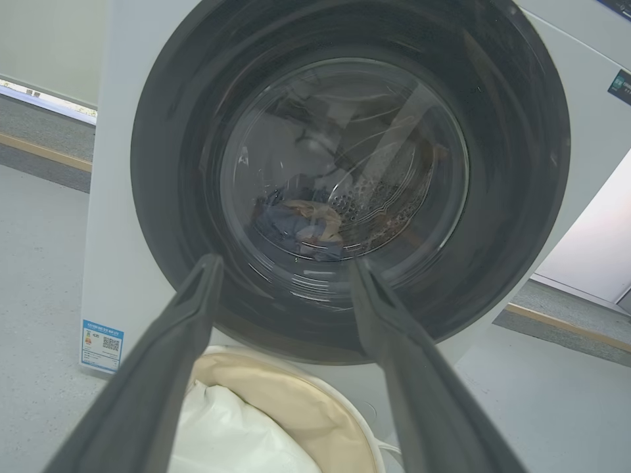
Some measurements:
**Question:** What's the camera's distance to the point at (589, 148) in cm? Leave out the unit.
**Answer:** 39.3

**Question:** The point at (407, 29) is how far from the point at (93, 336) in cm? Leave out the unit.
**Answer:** 62.1

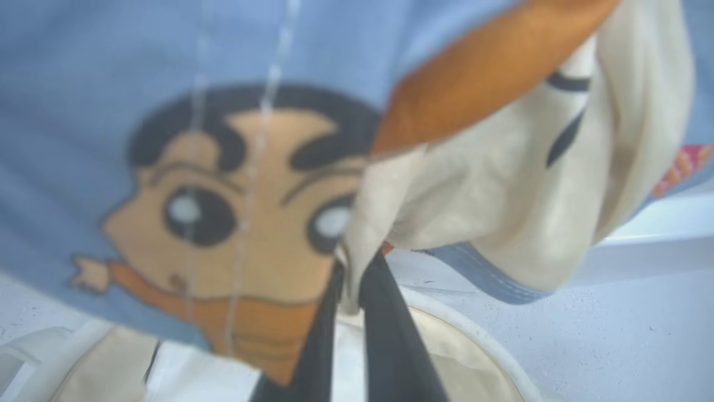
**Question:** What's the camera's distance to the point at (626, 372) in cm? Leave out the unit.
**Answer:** 48.9

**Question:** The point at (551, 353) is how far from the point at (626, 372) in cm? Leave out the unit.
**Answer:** 18.8

